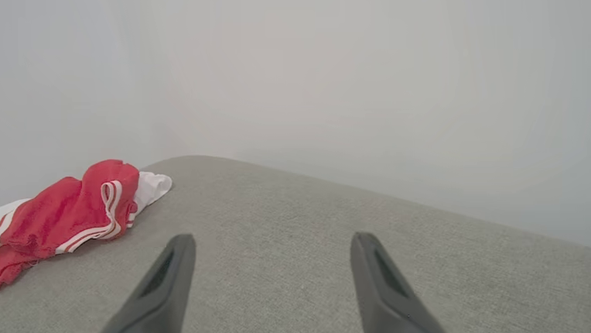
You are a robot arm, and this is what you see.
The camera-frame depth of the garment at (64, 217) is 39.3 centimetres.
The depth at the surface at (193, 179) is 51.5 centimetres.
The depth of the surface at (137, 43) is 81.0 centimetres.
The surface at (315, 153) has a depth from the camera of 65.0 centimetres.
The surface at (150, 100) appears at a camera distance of 86.2 centimetres.
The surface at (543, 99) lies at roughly 44.5 centimetres from the camera.
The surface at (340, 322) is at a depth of 27.8 centimetres.
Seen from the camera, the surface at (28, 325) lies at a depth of 30.7 centimetres.
